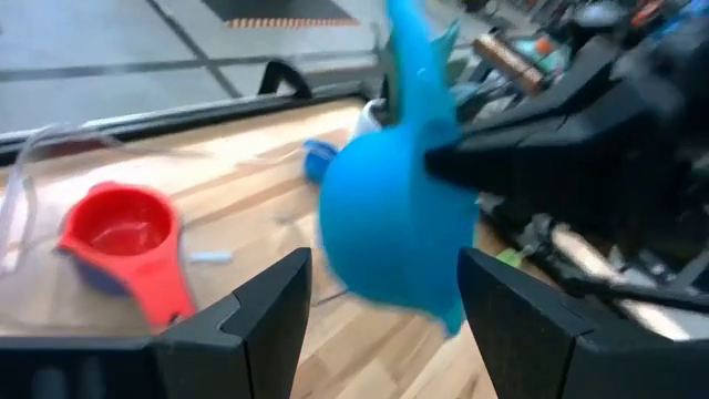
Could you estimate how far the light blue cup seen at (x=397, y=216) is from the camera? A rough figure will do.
0.12 m
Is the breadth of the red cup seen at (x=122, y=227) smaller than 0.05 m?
Nope
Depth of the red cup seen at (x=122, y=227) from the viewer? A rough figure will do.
0.33 m
